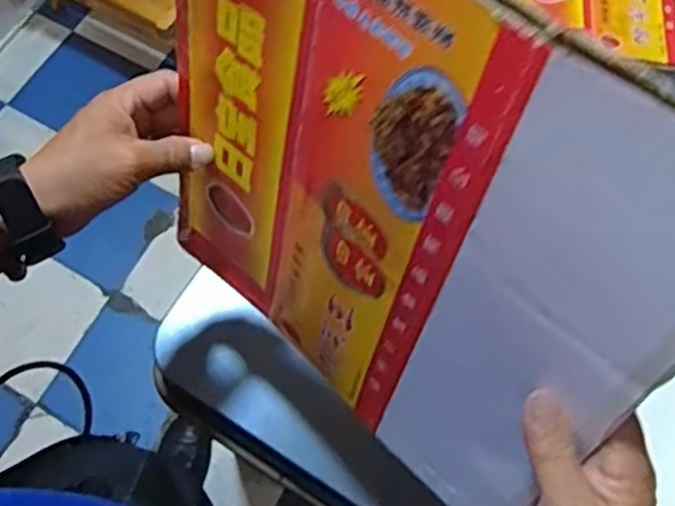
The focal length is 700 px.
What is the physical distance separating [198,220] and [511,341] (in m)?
0.27

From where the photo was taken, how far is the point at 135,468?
1.848 feet

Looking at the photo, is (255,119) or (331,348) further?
(331,348)

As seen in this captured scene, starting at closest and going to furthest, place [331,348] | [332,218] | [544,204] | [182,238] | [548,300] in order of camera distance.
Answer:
[544,204] → [548,300] → [332,218] → [331,348] → [182,238]

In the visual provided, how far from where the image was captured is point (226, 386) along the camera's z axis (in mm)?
681

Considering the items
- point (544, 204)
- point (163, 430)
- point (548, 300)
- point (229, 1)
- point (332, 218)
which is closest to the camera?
point (544, 204)

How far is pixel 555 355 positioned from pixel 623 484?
66mm

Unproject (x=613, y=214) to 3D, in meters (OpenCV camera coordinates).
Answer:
(0.103, -0.015, 0.264)

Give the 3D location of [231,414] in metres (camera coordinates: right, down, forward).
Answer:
(-0.098, 0.146, 0.679)

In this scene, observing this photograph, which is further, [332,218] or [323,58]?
[332,218]

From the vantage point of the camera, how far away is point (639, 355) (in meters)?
0.30

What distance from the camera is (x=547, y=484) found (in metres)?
0.35

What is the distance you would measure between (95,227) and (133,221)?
81 millimetres

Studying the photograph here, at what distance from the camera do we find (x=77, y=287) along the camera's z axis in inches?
57.67

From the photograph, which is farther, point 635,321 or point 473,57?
point 635,321

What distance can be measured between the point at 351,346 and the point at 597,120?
25.1 cm

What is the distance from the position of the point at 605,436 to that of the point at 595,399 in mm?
24

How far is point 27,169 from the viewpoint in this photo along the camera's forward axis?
405mm

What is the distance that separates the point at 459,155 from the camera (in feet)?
0.98

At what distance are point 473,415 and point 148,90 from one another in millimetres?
274

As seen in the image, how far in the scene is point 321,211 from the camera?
39.9cm

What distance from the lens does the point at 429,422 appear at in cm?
45.1

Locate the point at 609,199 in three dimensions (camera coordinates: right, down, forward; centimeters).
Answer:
(10.0, -2.0, 25.9)
